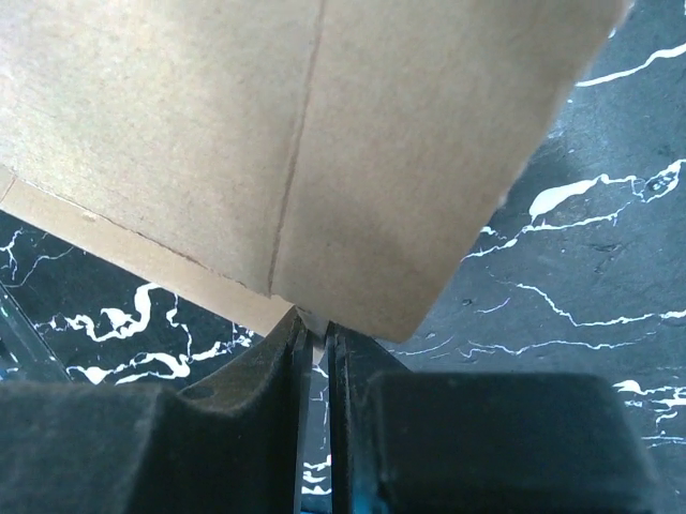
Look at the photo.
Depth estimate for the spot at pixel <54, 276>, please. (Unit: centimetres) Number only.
27.3
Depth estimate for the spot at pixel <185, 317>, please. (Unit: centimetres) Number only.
25.4
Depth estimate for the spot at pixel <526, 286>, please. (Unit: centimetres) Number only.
18.9
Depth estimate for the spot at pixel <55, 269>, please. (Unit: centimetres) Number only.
27.1
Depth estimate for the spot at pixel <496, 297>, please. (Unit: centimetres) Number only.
19.5
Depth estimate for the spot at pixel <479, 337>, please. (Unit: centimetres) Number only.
20.5
